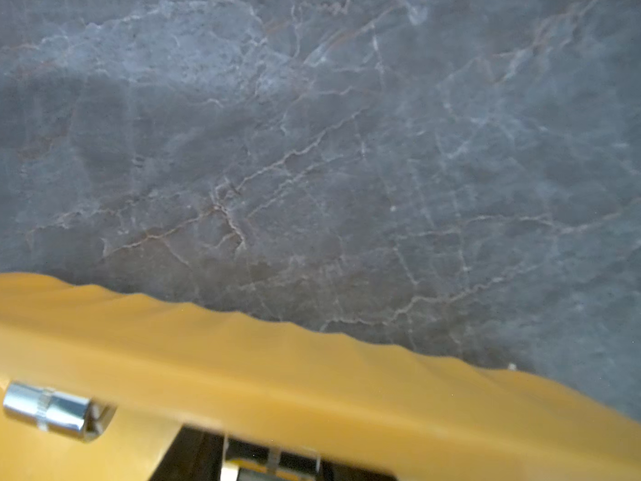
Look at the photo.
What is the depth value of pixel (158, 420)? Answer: about 94 millimeters
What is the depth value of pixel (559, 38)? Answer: about 103 millimeters
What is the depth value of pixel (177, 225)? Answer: about 97 millimeters
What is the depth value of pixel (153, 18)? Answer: about 94 millimeters
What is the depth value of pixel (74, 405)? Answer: about 78 millimeters
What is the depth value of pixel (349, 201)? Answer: about 101 millimeters
